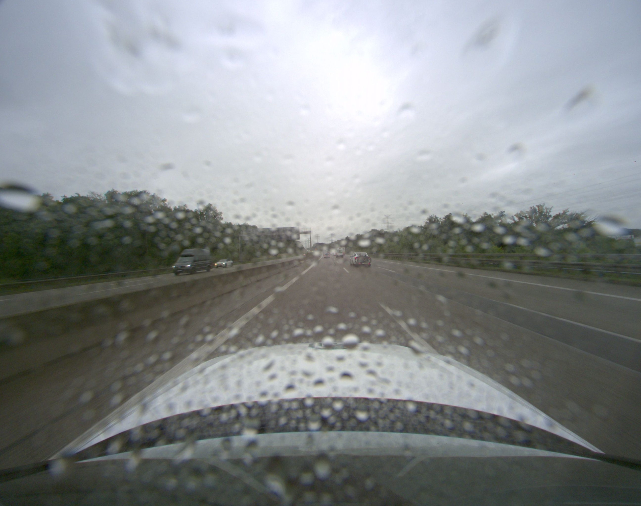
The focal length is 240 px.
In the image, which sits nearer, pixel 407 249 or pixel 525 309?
pixel 525 309

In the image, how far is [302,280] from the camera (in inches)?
547

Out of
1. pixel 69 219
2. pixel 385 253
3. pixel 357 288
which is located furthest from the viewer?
pixel 69 219

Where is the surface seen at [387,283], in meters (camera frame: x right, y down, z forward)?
(3.00, 1.52, 11.50)

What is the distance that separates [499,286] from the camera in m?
9.82

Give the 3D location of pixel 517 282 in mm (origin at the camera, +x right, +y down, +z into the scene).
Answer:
(8748, 1388, 10904)

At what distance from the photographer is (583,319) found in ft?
16.8

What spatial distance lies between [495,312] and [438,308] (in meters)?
1.26

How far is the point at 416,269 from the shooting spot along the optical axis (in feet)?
63.6

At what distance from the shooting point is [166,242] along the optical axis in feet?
257

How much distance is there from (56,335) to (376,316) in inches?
226

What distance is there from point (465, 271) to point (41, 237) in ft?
377

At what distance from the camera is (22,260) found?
72.1 m

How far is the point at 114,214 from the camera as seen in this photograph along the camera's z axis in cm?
7269

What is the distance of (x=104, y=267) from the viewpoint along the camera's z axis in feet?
234

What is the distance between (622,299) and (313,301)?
29.2 ft

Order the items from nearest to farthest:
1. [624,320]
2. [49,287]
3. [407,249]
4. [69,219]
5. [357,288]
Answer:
[624,320]
[357,288]
[49,287]
[407,249]
[69,219]

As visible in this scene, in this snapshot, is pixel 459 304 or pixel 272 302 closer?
pixel 459 304

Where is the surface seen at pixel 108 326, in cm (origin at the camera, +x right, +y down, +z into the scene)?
(-415, 143, 460)

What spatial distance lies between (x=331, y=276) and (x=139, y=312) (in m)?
11.6

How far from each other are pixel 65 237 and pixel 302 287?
10548cm

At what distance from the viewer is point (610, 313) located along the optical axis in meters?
5.56

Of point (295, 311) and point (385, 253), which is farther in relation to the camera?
point (385, 253)
